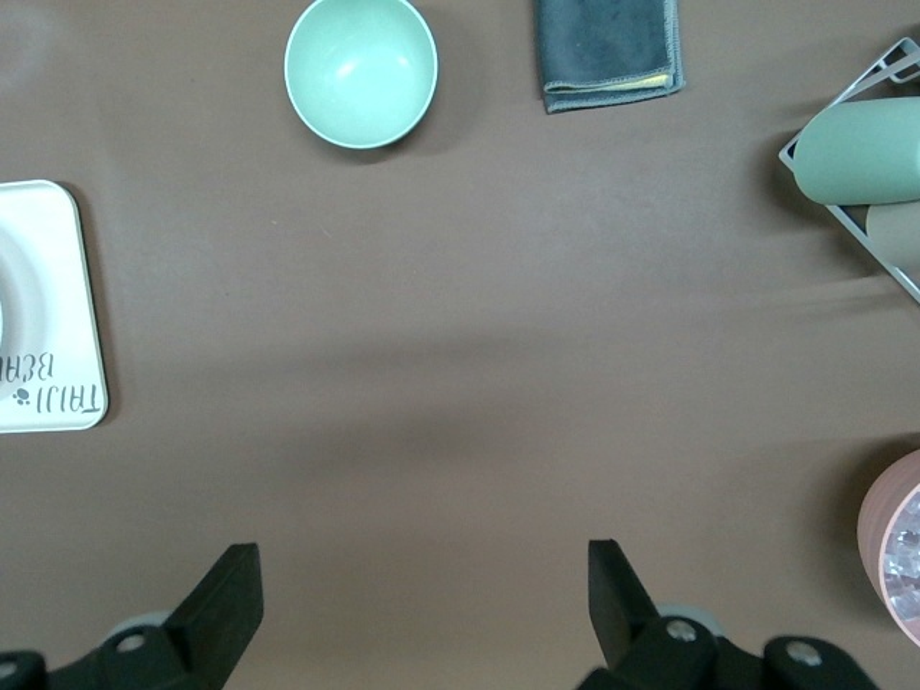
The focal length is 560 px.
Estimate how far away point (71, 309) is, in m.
0.589
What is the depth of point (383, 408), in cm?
57.1
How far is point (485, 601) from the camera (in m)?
0.587
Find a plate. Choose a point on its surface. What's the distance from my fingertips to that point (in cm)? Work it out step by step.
Where the fingertips would meet: pixel (426, 550), depth ~ 16.4 cm
Plate: pixel (52, 377), depth ~ 60.4 cm
Forward = object depth - fingertip depth = 60.4 - 16.4 = 44.0 cm
Right of the fingertips ~ -44.0 cm
Down from the fingertips ~ -2.7 cm
Total distance = sqrt(forward**2 + right**2 + down**2) = sqrt(44.0**2 + (-44.0)**2 + (-2.7)**2) = 62.3 cm
